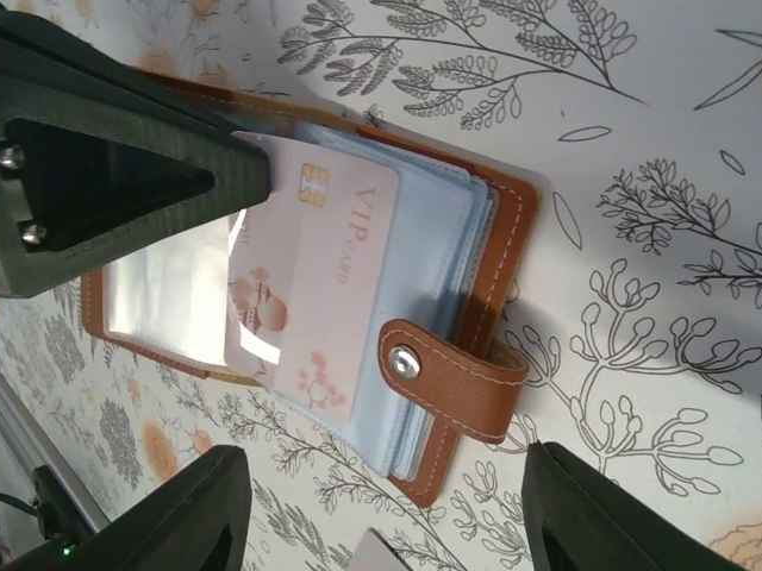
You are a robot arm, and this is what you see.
In this image, the card holder at (462, 380) sits on the gripper's right.
From the viewpoint of this photo, the card holder at (462, 380) is 12.2 centimeters away.
